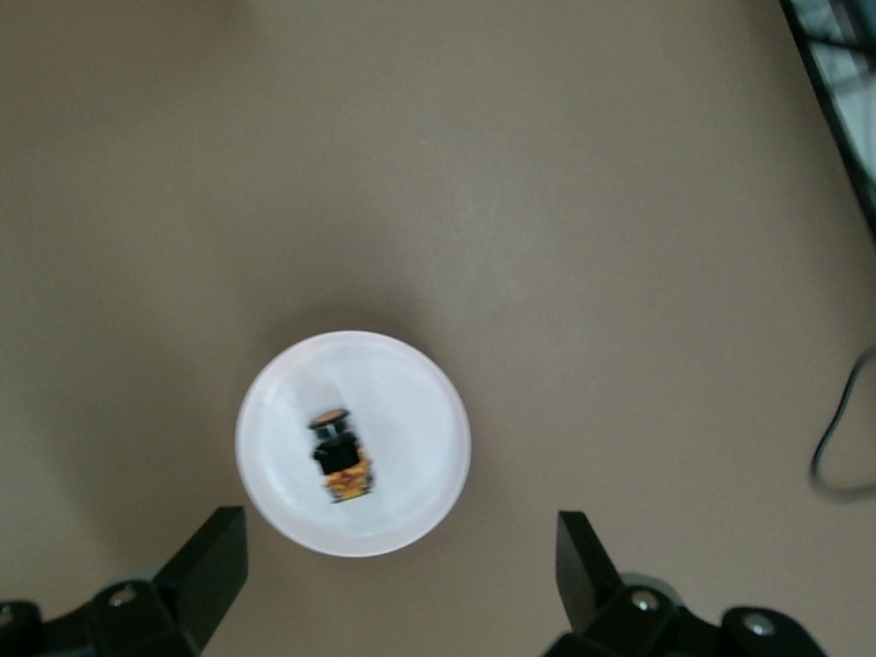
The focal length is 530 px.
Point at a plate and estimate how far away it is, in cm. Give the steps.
Location: (408, 420)
Edges: (237, 444), (470, 444)
Span in the image = 470 − 237 = 233 px
Physical span ≈ 18.8 cm
Distance = focal length × physical span ÷ span in the image = 530 × 18.8 ÷ 233 = 42.8 cm
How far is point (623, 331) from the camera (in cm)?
43.4
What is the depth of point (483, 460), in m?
0.44
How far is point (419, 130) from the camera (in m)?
0.42
